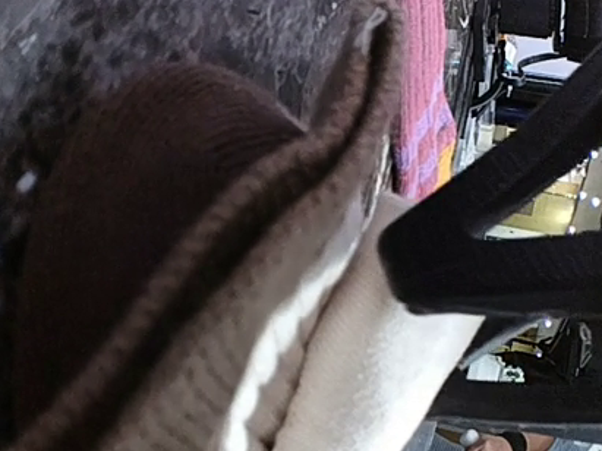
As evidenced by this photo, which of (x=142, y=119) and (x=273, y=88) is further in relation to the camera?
(x=273, y=88)

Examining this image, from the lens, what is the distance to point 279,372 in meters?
0.08

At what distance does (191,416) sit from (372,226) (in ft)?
0.16

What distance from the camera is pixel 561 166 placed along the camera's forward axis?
80 millimetres

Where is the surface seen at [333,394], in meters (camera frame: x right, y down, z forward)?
(0.006, 0.029, 0.082)

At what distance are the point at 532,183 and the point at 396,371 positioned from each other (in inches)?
1.61

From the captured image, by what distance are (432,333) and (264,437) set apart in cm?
3.6

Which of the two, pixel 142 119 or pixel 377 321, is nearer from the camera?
pixel 142 119

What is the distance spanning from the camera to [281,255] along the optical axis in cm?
7.3

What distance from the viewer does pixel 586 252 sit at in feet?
0.23

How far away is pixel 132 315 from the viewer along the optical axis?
0.05 m

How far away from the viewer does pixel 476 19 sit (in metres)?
0.37

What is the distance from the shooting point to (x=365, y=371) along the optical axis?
8.4 cm

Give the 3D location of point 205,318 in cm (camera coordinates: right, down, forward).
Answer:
(-1.2, 1.1, 6.1)

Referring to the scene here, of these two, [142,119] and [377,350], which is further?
[377,350]

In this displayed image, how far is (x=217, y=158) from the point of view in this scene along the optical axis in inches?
2.55

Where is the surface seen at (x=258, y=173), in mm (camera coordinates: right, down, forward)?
(-6, -7, 69)

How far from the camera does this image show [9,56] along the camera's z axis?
0.04 metres

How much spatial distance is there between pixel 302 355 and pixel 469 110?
1.210 feet

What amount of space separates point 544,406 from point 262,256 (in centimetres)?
7.6
